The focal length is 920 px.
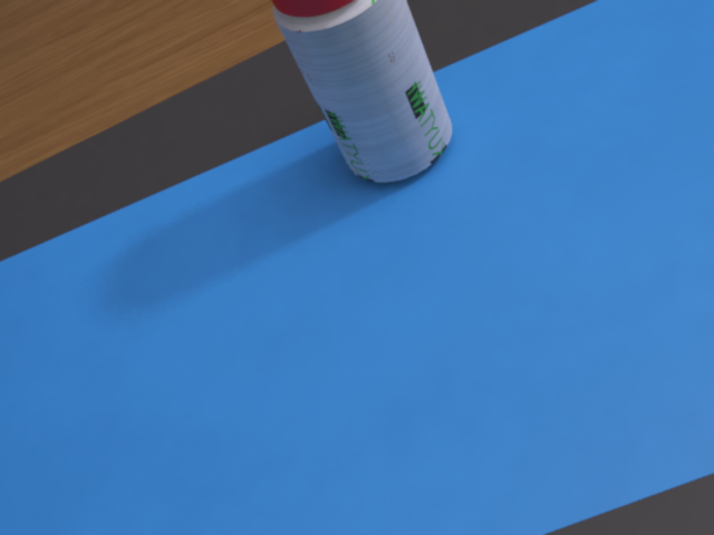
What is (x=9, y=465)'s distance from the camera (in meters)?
0.503

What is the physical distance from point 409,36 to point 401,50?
1.1cm

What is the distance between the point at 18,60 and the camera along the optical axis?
8.297ft

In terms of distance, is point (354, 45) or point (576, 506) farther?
point (354, 45)

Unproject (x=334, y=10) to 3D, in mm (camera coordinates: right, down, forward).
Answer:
(-11, -126, 448)

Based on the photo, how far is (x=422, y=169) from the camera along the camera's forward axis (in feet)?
1.731

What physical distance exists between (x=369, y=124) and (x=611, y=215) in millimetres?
136

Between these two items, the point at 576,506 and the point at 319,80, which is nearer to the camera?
the point at 576,506

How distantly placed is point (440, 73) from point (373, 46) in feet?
0.435

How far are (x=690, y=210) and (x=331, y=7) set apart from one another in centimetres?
20.1

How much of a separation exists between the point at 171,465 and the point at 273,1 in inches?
9.44

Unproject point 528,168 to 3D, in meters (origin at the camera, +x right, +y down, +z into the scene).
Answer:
(0.094, -0.054, 0.508)

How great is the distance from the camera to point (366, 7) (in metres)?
0.449

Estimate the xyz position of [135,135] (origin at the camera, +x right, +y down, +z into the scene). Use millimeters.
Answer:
(-161, -96, 665)

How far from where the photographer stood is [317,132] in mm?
593

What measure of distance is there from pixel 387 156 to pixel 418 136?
0.021m

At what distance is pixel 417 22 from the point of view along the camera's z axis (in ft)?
2.069

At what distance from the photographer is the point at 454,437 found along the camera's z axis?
419 mm

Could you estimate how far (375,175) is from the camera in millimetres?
530

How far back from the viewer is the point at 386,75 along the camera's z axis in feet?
1.567
